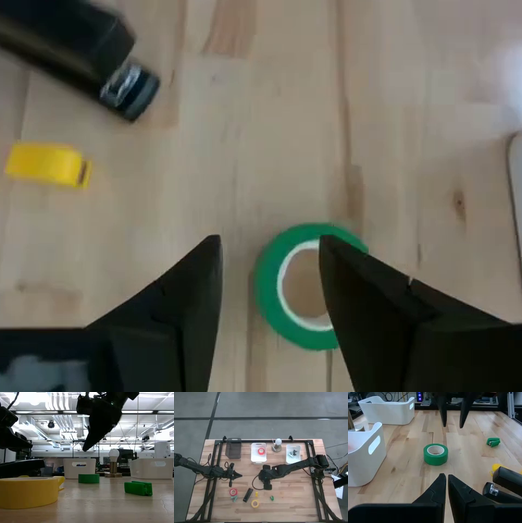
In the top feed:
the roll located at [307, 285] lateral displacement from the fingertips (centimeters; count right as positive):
2.2
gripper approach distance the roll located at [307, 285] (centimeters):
5.8
